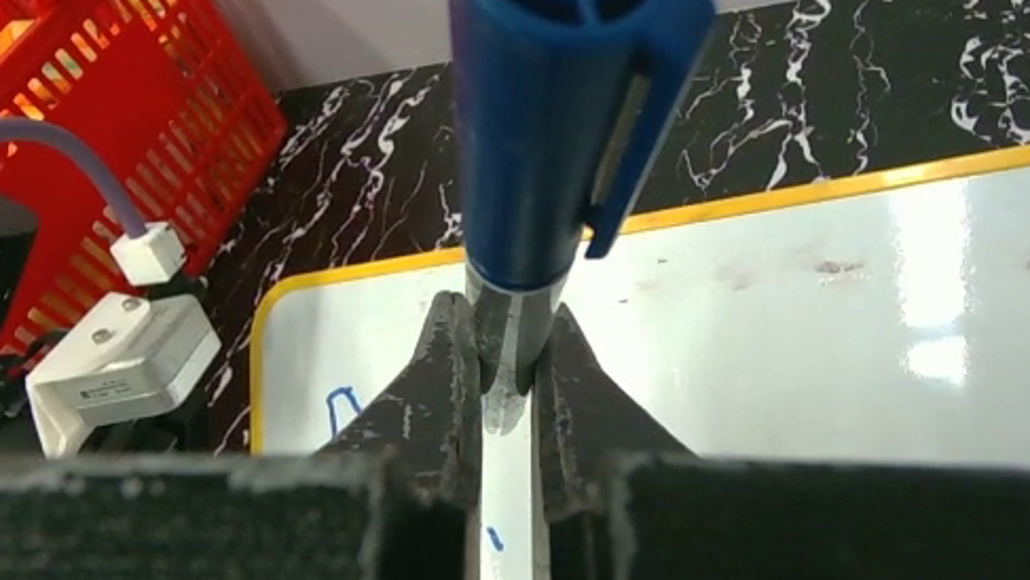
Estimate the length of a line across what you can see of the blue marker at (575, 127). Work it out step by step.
Actual size: about 1.6 cm
Endpoints: (459, 135), (670, 121)
Size in the image = sqrt((670 - 459)^2 + (135 - 121)^2) = 211 px
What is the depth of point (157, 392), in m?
0.28
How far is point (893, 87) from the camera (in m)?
0.50
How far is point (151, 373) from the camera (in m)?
0.28
